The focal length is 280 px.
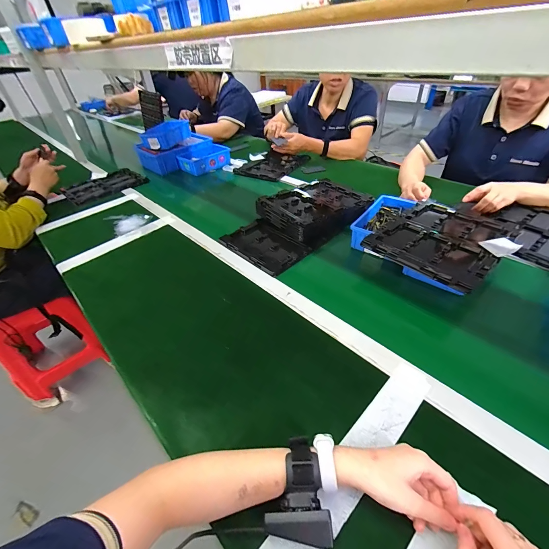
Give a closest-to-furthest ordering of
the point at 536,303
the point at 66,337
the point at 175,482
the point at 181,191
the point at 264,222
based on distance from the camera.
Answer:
the point at 175,482, the point at 536,303, the point at 264,222, the point at 181,191, the point at 66,337

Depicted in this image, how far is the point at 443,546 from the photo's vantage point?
295 millimetres

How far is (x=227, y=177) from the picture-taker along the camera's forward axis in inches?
47.12

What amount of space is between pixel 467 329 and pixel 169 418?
0.699 meters

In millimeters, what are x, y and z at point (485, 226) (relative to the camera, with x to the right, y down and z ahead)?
(474, -108, 624)

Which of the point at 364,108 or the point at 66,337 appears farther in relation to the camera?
the point at 66,337

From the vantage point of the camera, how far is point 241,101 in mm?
1482

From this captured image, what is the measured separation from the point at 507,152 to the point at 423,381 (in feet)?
2.817

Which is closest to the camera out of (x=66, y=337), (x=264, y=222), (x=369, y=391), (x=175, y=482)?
(x=175, y=482)

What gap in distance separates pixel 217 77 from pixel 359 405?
1738 millimetres

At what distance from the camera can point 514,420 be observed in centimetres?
59.6

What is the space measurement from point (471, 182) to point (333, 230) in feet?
1.938

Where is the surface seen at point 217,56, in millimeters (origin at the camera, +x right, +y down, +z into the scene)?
(-91, -351, 444)

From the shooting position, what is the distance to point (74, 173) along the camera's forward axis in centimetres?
129.9

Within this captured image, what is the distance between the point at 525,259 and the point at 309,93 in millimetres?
1167

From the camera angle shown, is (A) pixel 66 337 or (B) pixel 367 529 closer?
(B) pixel 367 529

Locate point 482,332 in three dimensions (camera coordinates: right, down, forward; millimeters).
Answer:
(501, 138, 673)

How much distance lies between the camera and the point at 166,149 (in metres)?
1.186

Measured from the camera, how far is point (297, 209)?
0.787 m

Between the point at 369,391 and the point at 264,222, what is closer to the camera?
the point at 369,391

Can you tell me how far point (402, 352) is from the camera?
80.2cm

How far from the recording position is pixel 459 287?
1.590 ft

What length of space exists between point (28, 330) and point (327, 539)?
154.2 cm
